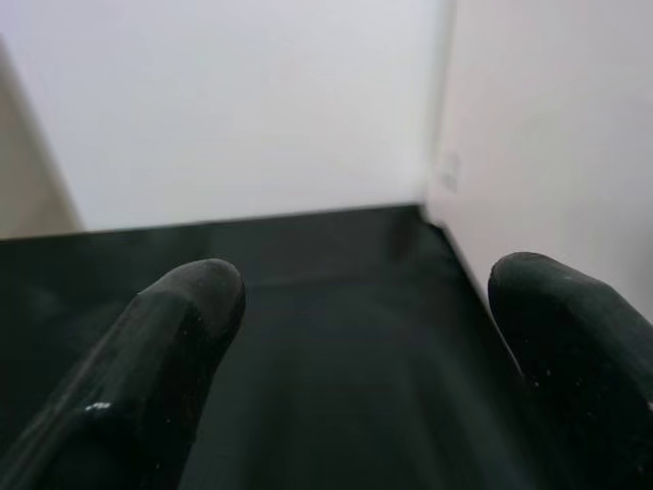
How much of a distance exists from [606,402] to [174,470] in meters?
0.068

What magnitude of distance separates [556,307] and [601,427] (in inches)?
0.77

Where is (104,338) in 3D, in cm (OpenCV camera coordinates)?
(-3.6, 1.5, 6.5)

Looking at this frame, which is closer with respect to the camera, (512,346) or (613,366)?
(613,366)

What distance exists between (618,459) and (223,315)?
0.230 feet

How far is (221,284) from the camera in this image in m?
0.088

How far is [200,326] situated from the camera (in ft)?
0.239

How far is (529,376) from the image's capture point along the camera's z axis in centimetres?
8.6

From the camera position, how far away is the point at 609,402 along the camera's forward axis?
63mm

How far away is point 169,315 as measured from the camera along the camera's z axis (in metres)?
0.068

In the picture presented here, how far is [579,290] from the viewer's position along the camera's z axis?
72 millimetres

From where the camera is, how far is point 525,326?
85mm

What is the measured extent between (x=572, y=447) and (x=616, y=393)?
0.050 ft

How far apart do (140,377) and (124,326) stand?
0.037 ft

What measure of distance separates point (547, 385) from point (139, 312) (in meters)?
0.075

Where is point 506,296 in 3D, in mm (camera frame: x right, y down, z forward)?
(39, 12, 93)

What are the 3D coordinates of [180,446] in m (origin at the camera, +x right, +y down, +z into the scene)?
(-0.024, 0.032, 0.065)

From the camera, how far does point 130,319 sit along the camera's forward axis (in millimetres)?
68

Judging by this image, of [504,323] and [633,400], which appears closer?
[633,400]

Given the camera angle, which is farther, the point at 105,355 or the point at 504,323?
the point at 504,323

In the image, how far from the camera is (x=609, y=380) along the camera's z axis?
63 millimetres
